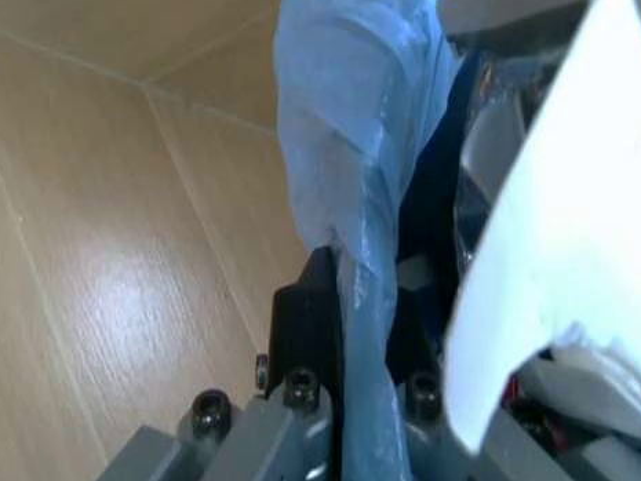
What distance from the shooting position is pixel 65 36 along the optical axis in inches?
17.05

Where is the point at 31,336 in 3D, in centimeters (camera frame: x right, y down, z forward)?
(-24.4, 6.1, 36.8)

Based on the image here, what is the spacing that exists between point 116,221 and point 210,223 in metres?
0.083

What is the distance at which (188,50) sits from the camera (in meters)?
0.451

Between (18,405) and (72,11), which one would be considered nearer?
(18,405)

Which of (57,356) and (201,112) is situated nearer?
(57,356)

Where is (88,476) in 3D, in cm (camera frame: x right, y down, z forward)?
(-18.8, 14.4, 35.2)

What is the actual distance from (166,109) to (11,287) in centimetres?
18.0

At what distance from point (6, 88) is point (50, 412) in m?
0.229

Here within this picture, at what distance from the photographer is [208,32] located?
460 mm

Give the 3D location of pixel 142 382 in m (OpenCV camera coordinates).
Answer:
(-0.151, 0.091, 0.375)

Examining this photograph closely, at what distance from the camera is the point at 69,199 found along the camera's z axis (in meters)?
0.399

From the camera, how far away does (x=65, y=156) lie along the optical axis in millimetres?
407

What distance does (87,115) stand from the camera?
0.420m

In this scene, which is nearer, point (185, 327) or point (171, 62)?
point (185, 327)

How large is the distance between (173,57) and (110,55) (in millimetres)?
58

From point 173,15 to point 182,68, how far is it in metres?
0.045

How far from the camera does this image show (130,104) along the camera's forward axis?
1.409 feet

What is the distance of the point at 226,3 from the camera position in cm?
47.0

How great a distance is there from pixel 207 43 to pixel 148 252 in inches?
6.72

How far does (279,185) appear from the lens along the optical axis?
0.437 m
